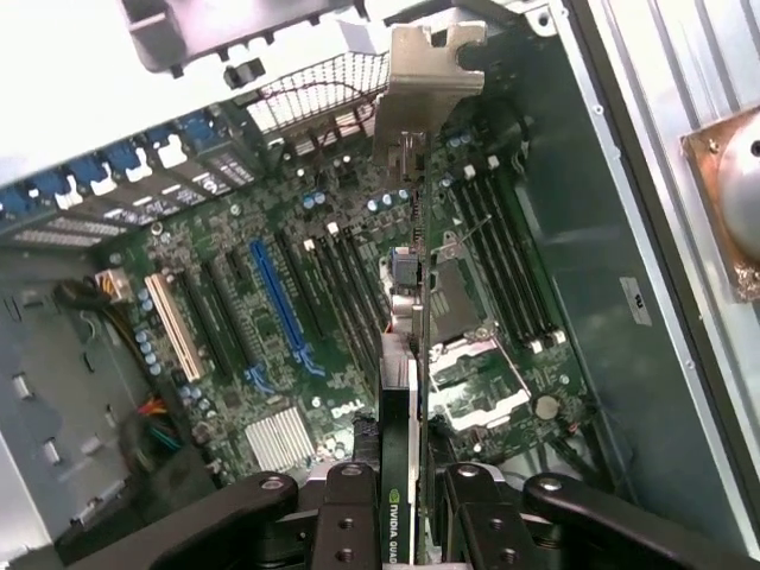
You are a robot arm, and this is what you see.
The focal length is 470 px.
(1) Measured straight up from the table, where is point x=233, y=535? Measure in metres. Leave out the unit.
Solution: 0.307
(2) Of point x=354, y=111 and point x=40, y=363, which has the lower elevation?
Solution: point x=354, y=111
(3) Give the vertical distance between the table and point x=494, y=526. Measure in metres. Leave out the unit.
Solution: 0.315
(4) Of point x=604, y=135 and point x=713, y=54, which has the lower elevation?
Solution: point x=713, y=54
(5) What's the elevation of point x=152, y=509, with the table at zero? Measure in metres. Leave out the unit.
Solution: 0.121
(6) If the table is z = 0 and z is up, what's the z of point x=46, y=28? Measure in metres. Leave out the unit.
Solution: 0.000
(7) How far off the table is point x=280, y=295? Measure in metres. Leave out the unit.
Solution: 0.029
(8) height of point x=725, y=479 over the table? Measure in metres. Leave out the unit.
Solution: 0.169
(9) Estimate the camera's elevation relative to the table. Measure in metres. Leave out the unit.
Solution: 0.394
